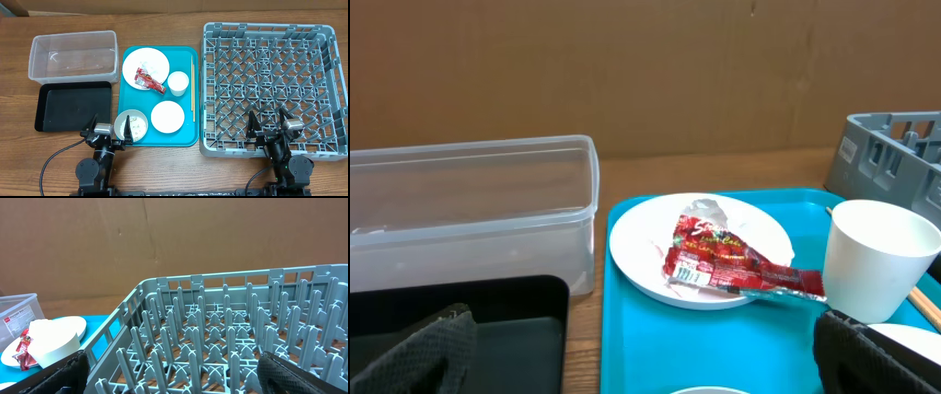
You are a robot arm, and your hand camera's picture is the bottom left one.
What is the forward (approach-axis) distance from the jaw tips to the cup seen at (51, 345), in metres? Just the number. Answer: 0.163
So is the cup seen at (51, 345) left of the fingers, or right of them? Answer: left
